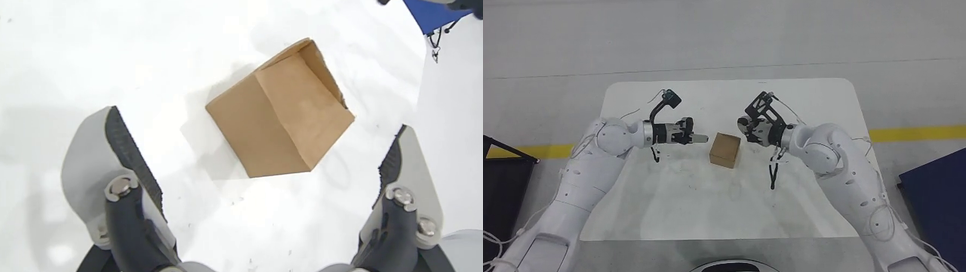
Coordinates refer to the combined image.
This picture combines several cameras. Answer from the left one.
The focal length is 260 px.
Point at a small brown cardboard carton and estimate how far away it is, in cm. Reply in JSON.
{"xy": [300, 117], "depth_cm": 19.6}
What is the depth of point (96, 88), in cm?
18.7
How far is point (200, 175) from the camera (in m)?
0.218
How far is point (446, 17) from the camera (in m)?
1.028
